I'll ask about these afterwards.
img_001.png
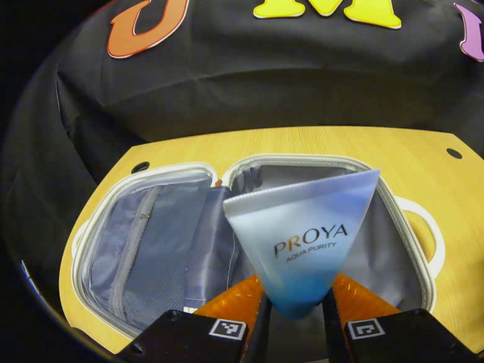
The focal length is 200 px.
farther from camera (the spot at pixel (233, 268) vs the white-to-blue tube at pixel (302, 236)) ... The spot at pixel (233, 268).
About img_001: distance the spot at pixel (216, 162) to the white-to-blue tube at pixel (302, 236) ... 14.2 inches.
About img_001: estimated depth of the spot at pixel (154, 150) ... 20.3 inches.
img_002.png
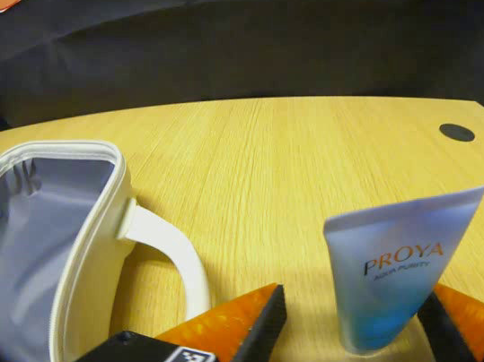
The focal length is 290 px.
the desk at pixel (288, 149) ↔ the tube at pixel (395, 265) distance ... 9.5 inches.
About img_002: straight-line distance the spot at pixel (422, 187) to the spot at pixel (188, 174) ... 9.1 inches.
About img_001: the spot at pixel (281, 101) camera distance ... 16.6 inches.
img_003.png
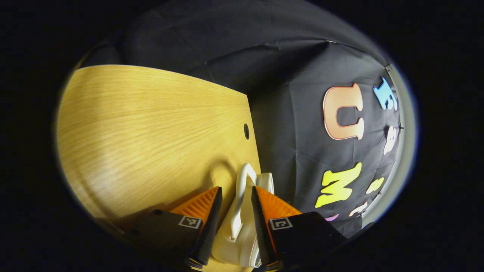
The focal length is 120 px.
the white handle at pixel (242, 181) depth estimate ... 5.8 inches.
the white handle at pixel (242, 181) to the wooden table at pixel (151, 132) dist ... 4.9 inches.
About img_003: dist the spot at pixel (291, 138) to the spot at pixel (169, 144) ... 17.5 inches.
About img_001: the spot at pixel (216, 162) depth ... 16.3 inches.
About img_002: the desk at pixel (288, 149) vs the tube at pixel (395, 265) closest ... The tube.
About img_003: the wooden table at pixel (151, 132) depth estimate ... 2.9 inches.
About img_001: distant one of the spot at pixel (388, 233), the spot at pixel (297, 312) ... The spot at pixel (388, 233).
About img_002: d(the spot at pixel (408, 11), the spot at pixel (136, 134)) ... 17.3 inches.
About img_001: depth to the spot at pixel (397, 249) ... 5.4 inches.
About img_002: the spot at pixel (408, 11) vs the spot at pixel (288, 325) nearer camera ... The spot at pixel (288, 325).
